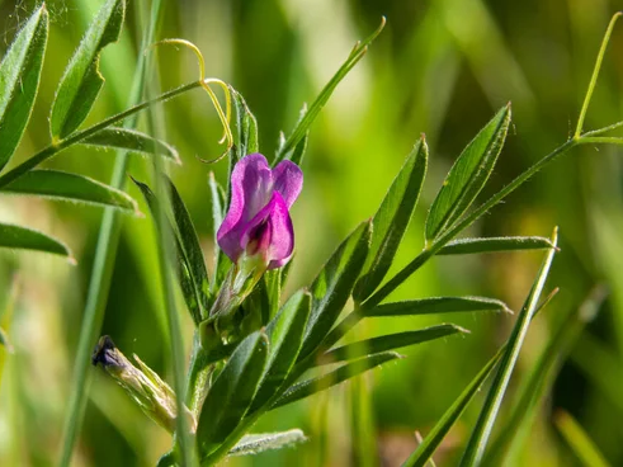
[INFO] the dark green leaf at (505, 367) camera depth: 18.0cm
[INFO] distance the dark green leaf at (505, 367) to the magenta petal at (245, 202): 3.7cm
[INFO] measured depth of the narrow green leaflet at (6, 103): 18.0cm
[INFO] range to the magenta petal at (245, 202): 17.5cm
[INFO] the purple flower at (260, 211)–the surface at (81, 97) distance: 2.6cm
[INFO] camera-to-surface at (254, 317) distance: 17.6cm
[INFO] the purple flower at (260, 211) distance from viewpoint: 17.6cm
